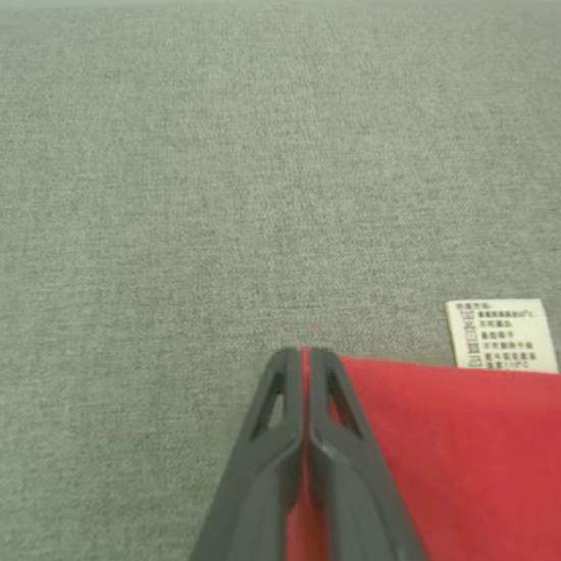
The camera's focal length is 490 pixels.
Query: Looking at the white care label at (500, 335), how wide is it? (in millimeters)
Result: Around 27 millimeters, I'd say.
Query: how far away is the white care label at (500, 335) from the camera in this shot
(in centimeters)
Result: About 13 centimeters from the camera.
